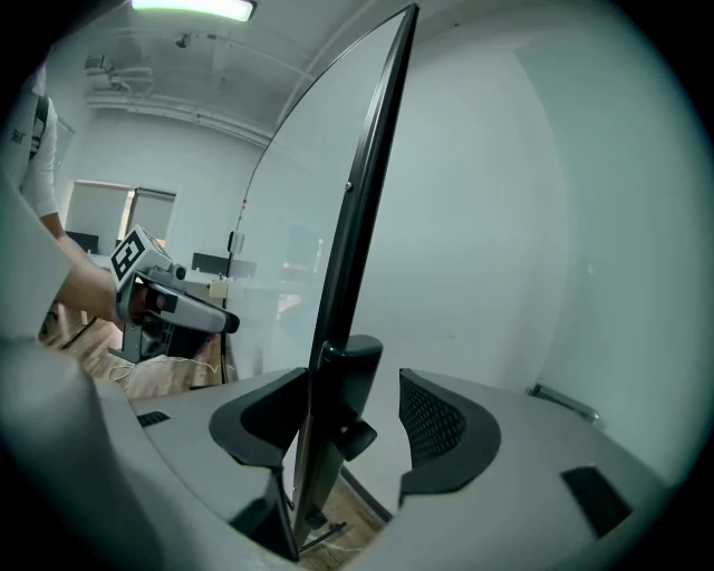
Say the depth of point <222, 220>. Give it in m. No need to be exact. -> 1.9
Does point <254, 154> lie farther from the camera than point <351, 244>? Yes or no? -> yes
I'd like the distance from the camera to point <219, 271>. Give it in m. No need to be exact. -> 1.9
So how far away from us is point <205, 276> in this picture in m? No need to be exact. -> 1.8
